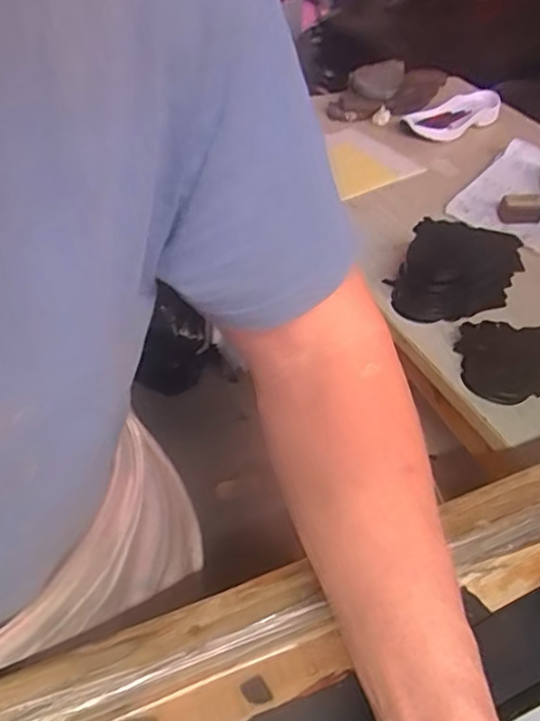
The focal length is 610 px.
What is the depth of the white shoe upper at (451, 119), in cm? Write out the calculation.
Endpoints: (413, 134), (500, 99)
Real size: about 19.7 cm
Size in pixels = sqrt((500 - 413)^2 + (134 - 99)^2) = 94 px
Distance = focal length * real size / size in pixels = 610 * 19.7 / 94 = 127.8 cm
